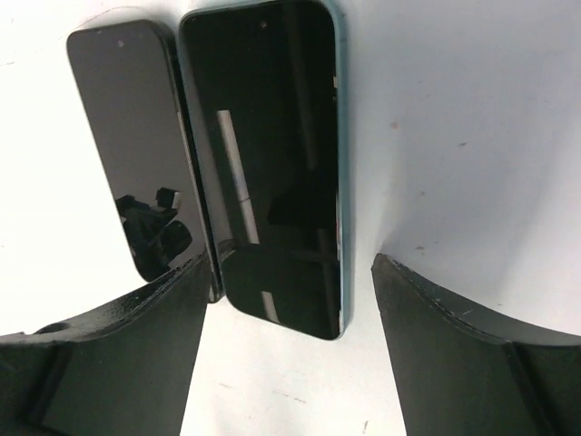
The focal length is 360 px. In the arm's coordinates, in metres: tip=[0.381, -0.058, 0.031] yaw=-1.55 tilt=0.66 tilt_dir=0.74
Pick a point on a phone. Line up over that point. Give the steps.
Phone: at (263, 79)
Going straight down, the gripper lands at: (302, 250)
Error right in the image: about -0.015 m
Error up in the image: about 0.070 m
Image right, in the arm's axes = (cos(yaw), sin(yaw)) = (cos(-1.55), sin(-1.55)) = (0.021, -1.000)
Image up, in the arm's axes = (-sin(yaw), cos(yaw)) = (1.000, 0.021)
Move = error right * image right + error up * image up = -0.015 * (0.021, -1.000) + 0.070 * (1.000, 0.021) = (0.070, 0.016) m
New position = tip + move = (0.381, -0.058) + (0.070, 0.016) = (0.451, -0.042) m
Length of the move = sqrt(0.070^2 + 0.016^2) = 0.072 m
Lined up before the move (within 0.02 m)? 0.072 >= 0.02, so no
